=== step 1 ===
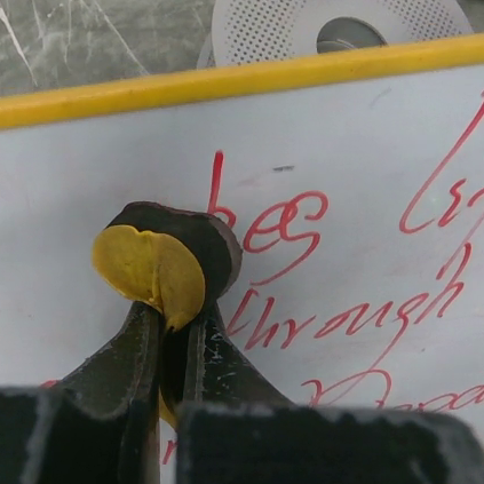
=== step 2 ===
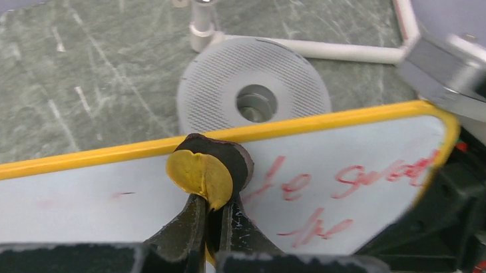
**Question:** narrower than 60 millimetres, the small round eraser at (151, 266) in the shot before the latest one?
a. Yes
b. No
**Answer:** a

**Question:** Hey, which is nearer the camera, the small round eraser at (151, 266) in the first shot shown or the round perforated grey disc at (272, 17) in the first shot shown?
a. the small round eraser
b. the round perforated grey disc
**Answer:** a

